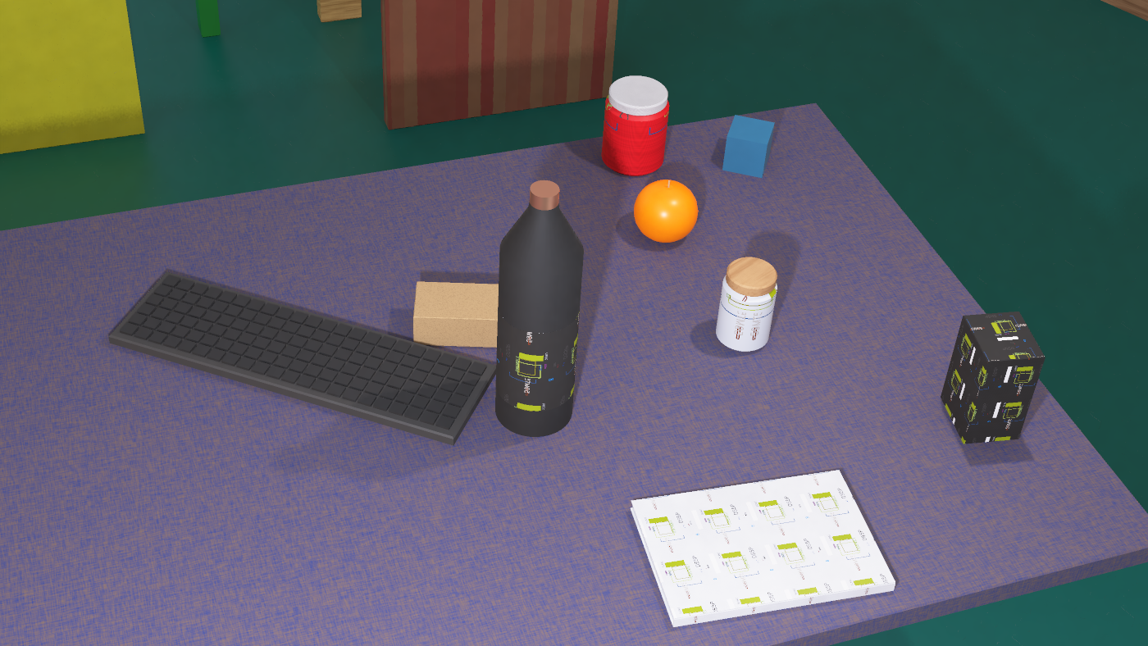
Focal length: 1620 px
**Question:** At what distance from the camera does the keyboard at pixel (307, 357) appear (feet)?
**Answer:** 6.1 feet.

**Question:** Depth of the cube at pixel (748, 146) from the viewer (feet)?
**Answer:** 7.2 feet.

**Question:** Please determine whether point (904, 206) is closer to the camera than point (88, 480).
**Answer:** No.

**Question:** how far apart the cube at pixel (748, 146) and the box at pixel (991, 377)
Answer in feet.
**Answer:** 1.8 feet.

**Question:** Say how far point (902, 557) is from the keyboard at pixel (307, 357). Answer in feet.
**Answer:** 2.3 feet.

**Question:** How much extra distance from the camera does point (589, 129) have compared with point (902, 557) (feet)?
**Answer:** 6.1 feet.

**Question:** Distance from point (388, 266) to point (558, 402) (feet)?
**Answer:** 1.2 feet.

**Question:** Estimate the distance that separates point (1112, 506) and point (88, 480). Answer in feet.
**Answer:** 3.6 feet.

